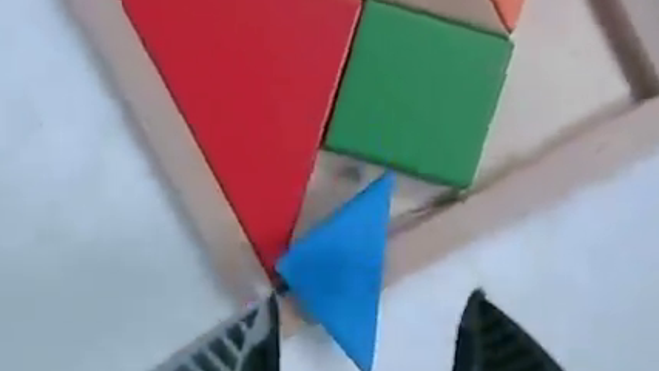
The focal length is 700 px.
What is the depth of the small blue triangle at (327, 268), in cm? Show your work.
Actual size ≈ 2.3 cm
Opposite edges: (278, 263), (383, 274)
Size in pixels = √((383 − 278)² + (274 − 263)²) = 106 px
Distance from the camera = focal length × actual size / size in pixels = 700 × 2.3 / 106 = 15.2 cm
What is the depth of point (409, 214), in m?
0.165
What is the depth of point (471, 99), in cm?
15.5
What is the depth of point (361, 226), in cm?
15.2
